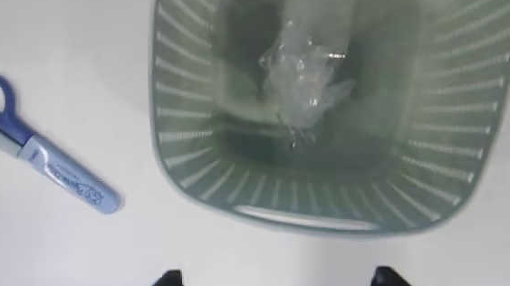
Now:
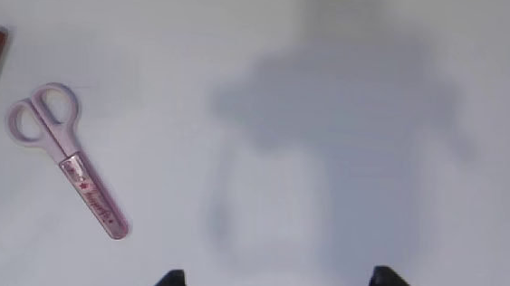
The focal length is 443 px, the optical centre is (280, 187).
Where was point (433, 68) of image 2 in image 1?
out of view
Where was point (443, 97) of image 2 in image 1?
out of view
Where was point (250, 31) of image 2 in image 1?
[225, 283]
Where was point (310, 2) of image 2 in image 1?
[289, 256]
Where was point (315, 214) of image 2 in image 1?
out of view
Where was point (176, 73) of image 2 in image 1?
out of view
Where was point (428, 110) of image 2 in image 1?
out of view
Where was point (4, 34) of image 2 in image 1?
out of view
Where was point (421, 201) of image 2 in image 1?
out of view
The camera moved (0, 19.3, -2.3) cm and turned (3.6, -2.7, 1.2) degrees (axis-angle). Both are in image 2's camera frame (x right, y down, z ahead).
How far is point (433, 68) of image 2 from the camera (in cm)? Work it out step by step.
Match in image 1: out of view, so can't triangulate
Depth by eye ≈ 30.9 cm
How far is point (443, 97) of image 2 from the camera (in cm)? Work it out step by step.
Match in image 1: out of view, so can't triangulate
Depth by eye ≈ 31.0 cm
